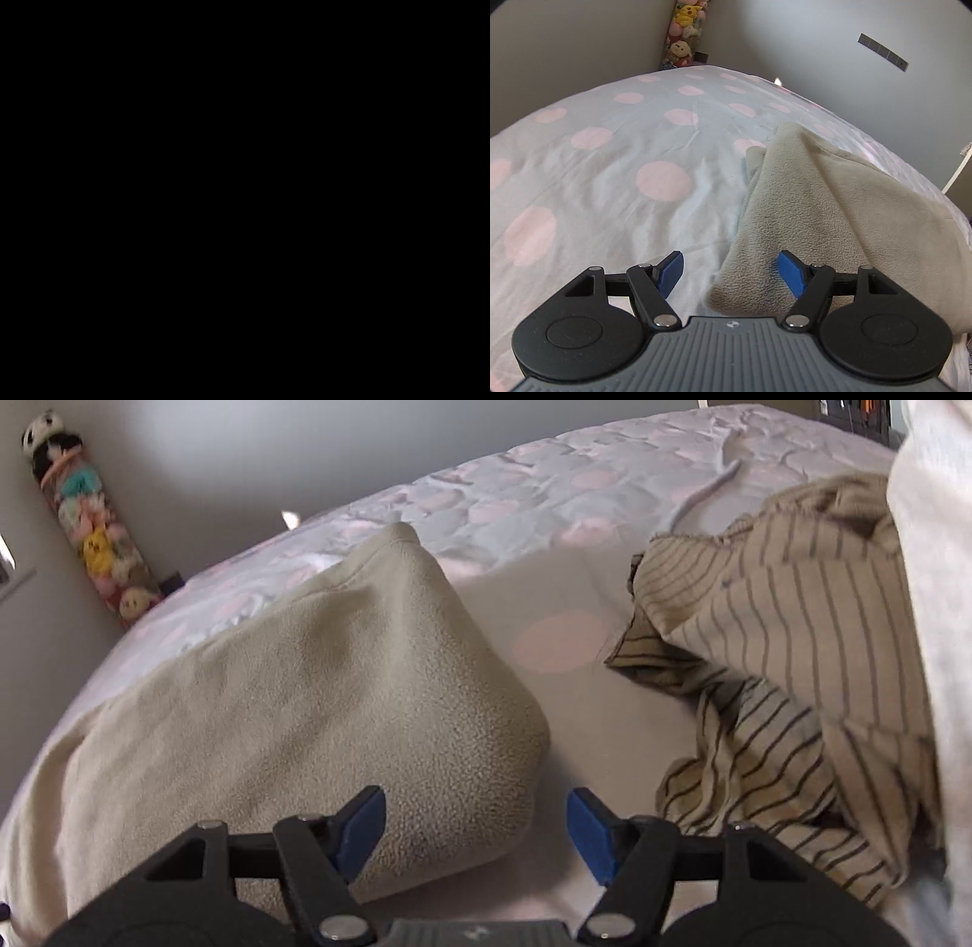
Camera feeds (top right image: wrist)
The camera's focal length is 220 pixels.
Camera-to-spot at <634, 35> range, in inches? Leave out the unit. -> 44.6
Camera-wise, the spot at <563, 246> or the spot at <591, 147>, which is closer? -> spot at <563, 246>
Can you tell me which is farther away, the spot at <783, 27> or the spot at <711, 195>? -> spot at <783, 27>
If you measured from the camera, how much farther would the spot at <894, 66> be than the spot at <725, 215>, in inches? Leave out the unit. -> 34.2
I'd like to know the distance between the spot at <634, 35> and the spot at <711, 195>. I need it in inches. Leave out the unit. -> 61.6
